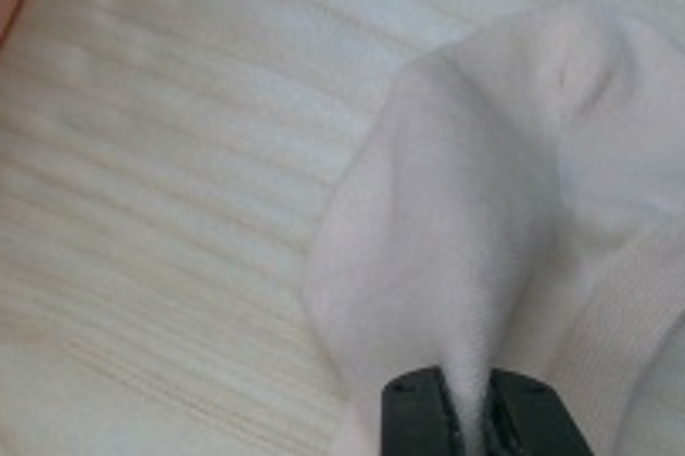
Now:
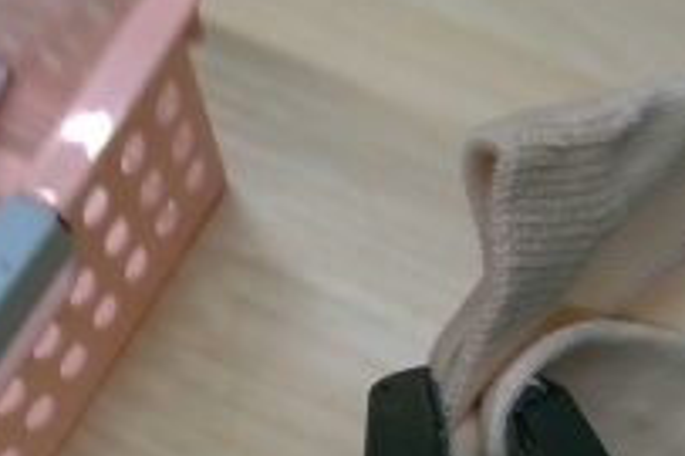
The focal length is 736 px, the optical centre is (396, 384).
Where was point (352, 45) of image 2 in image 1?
out of view
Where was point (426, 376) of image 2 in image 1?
on the gripper
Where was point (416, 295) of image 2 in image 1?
out of view
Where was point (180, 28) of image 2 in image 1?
out of view
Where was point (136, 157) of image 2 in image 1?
out of view
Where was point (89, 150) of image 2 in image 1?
out of view
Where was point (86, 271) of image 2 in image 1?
out of view
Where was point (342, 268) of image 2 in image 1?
out of view
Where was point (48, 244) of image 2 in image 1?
out of view
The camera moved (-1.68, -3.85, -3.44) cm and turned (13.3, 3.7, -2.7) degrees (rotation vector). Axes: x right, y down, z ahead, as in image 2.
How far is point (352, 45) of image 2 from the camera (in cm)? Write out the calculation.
In image 1: out of view, so can't triangulate
Depth by eye ≈ 24.2 cm
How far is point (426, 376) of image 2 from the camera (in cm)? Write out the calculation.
In image 1: it moves with the camera, so can't triangulate
Depth by eye ≈ 11.1 cm
